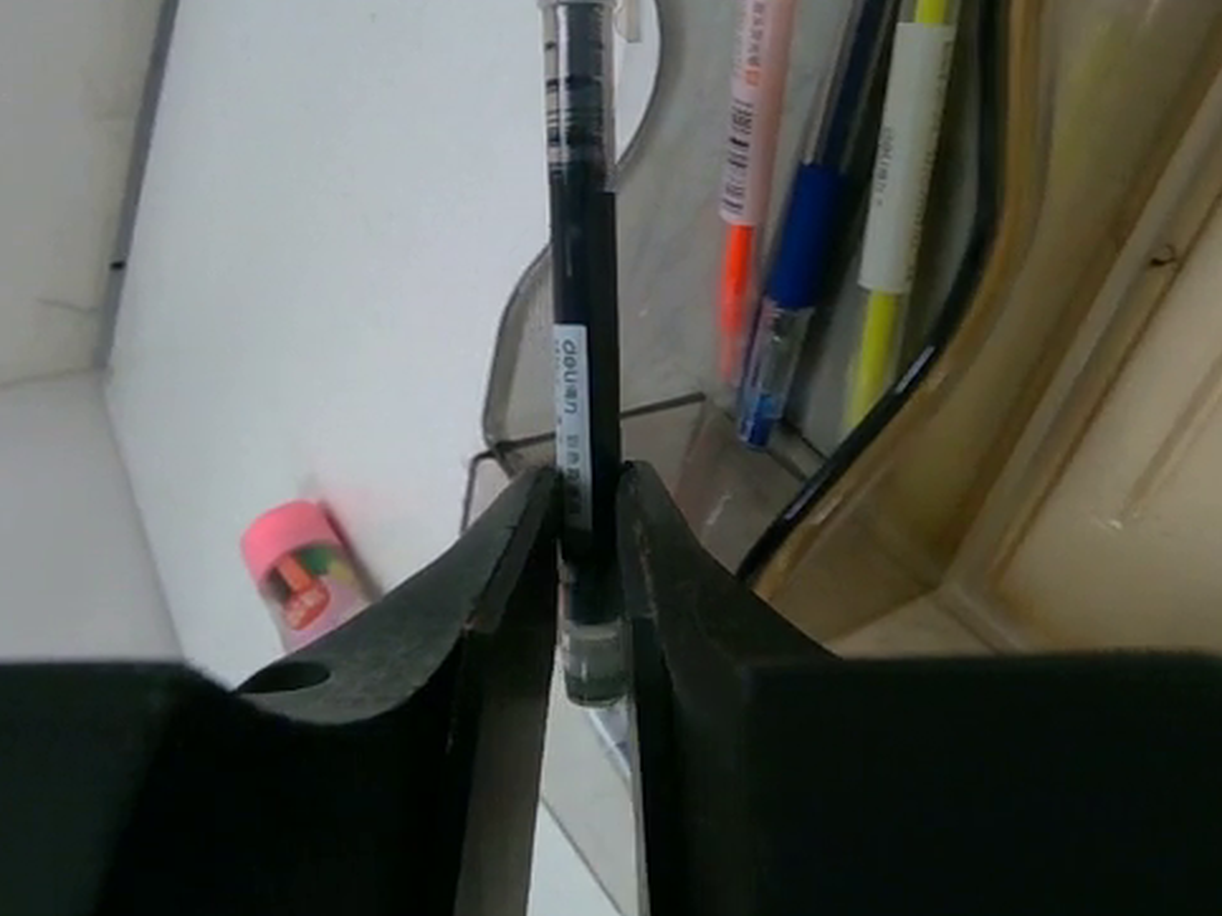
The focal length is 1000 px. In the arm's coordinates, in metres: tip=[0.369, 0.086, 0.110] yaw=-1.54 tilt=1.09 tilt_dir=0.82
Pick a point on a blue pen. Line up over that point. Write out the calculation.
Blue pen: at (798, 272)
Spot straight below the gripper: (934, 397)
Offset right in the image ≈ -0.025 m
Offset up in the image ≈ 0.023 m
Image right, in the arm's axes = (cos(yaw), sin(yaw)) = (cos(-1.54), sin(-1.54)) = (0.031, -1.000)
Image up, in the arm's axes = (-sin(yaw), cos(yaw)) = (1.000, 0.031)
Move = offset right · image right + offset up · image up = -0.025 · (0.031, -1.000) + 0.023 · (1.000, 0.031) = (0.022, 0.026) m
Target = tip + move = (0.369, 0.086) + (0.022, 0.026) = (0.391, 0.112) m
Length of the move = √(0.022² + 0.026²) = 0.034 m
Already lined up (within 0.02 m)? 0.034 ≥ 0.02, so no
